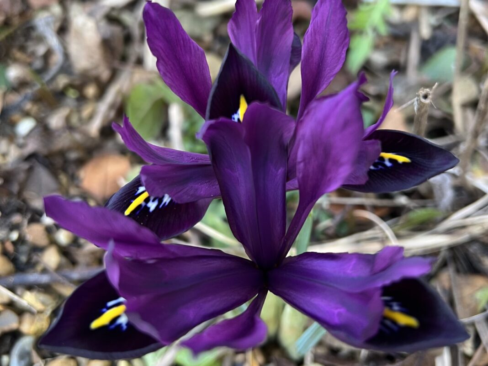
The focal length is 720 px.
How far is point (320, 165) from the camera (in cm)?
11.8
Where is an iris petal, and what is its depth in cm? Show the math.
Location: (324, 149)
Opposite edges: (285, 251), (361, 77)
Size in pixels = √((361 - 285)² + (251 - 77)²) = 190 px
Real size ≈ 3.0 cm
Depth = focal length × real size / size in pixels = 720 × 3.0 / 190 = 11.4 cm
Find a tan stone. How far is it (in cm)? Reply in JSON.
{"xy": [34, 323], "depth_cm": 16.8}
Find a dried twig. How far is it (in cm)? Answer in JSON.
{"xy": [422, 109], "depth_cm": 14.5}
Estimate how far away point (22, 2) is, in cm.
22.6
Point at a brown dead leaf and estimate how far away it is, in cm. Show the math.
Location: (87, 45)
Opposite edges: (73, 2), (100, 79)
Size in pixels = √((100 - 73)² + (79 - 2)²) = 82 px
Real size ≈ 2.4 cm
Depth = focal length × real size / size in pixels = 720 × 2.4 / 82 = 21.1 cm
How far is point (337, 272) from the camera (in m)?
0.123
